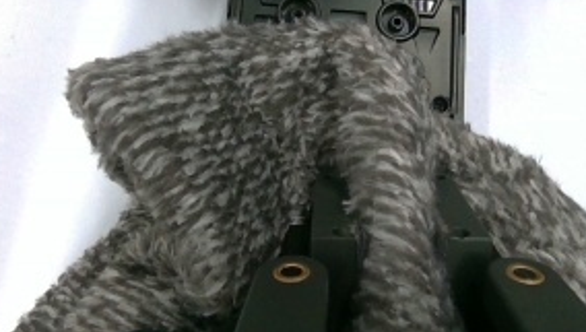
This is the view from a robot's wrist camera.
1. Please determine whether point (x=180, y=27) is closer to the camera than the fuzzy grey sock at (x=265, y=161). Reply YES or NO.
NO
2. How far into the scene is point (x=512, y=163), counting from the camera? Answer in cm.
8.7 cm
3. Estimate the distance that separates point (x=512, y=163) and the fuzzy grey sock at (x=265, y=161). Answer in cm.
5.0 cm
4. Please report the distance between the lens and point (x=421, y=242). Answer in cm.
7.0 cm
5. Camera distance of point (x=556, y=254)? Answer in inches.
3.0 in
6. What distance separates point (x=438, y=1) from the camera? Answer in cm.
11.7 cm
